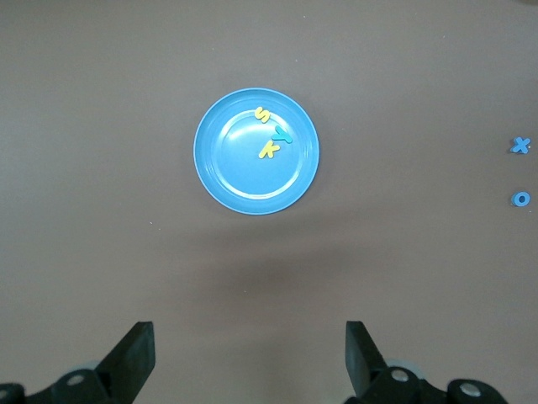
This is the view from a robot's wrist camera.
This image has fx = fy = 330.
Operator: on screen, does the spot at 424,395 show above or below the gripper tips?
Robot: below
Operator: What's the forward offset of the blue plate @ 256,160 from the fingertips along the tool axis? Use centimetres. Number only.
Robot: 37.5
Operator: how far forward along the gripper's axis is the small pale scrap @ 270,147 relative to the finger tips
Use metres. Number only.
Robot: 0.373
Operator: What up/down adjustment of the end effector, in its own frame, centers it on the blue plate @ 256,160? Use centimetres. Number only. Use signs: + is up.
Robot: 10.3
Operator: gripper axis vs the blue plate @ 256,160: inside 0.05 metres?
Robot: no
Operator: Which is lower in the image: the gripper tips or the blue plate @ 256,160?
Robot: the gripper tips
